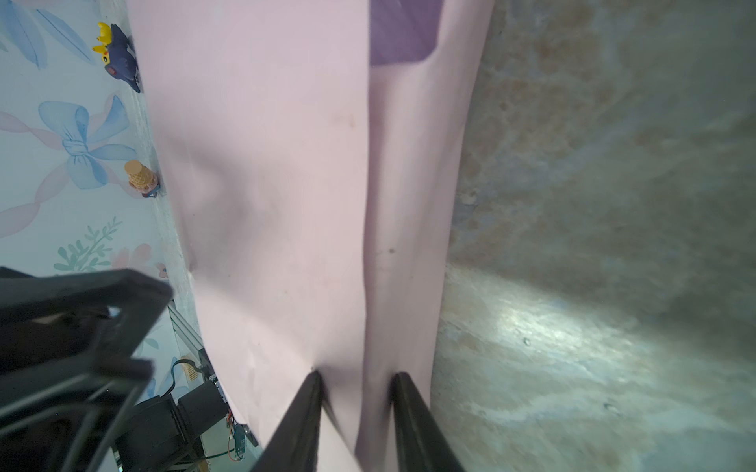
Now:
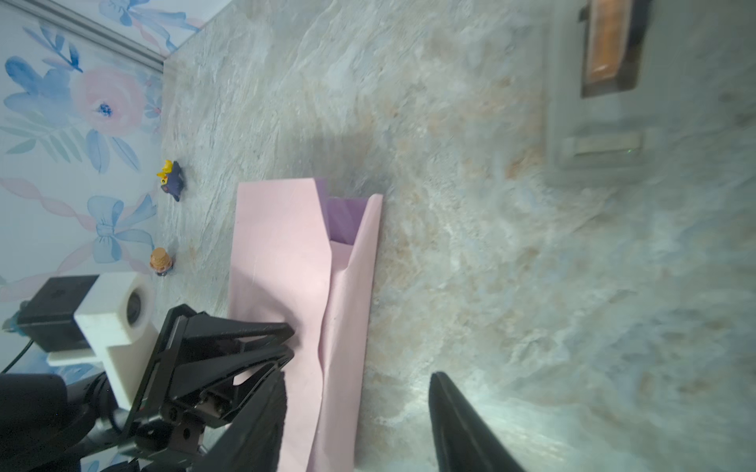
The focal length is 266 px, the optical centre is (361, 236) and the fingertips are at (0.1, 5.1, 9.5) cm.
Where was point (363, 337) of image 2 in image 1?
[440, 268]
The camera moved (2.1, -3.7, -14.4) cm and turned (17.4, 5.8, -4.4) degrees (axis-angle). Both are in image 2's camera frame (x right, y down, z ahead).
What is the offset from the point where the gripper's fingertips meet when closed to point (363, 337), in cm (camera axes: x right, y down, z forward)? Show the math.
Same point in image 1: (440, 268)
Lens distortion: small
Without the rotation = (440, 268) rotated by (-17.4, -5.8, 4.4) degrees = (411, 359)
Shift in x = 411 − 363 = 48 px
Pixels from centre = 411 − 361 = 50 px
Depth = (focal length × move right − pixels from centre × move ahead) ÷ shift = (266 × 2.1 − 50 × (-14.4)) ÷ 48 = (558.6 − (-720)) ÷ 48 = 1278.6 ÷ 48 = 26.6 cm
Right of the camera ≈ 0.2 cm
Down from the camera ≈ 9.5 cm
Offset = (right, down, depth) − fingertips = (0.2, 9.5, 26.6) − (0.1, 5.1, 9.5) = (0.1, 4.4, 17.1) cm
Between the fingers? no
